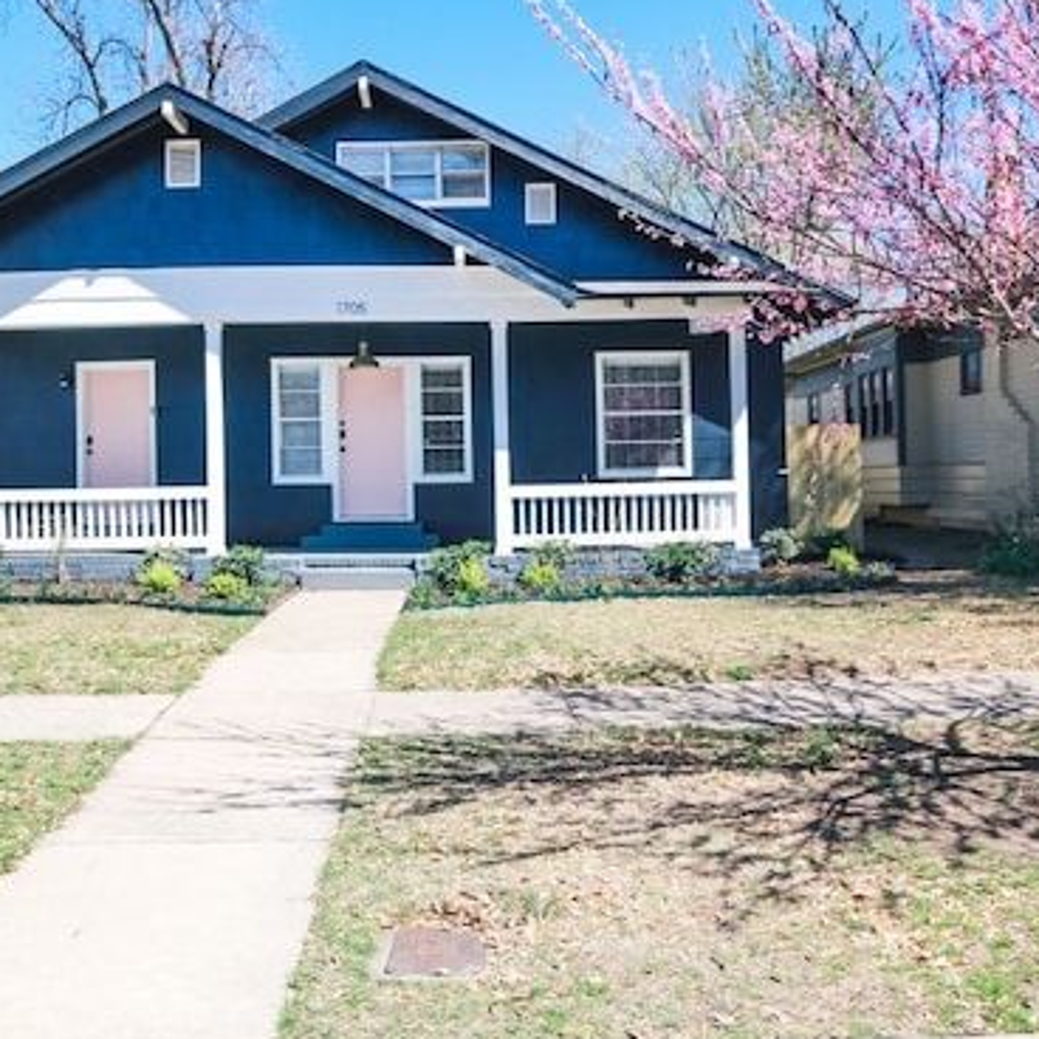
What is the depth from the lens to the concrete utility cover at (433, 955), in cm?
452.7
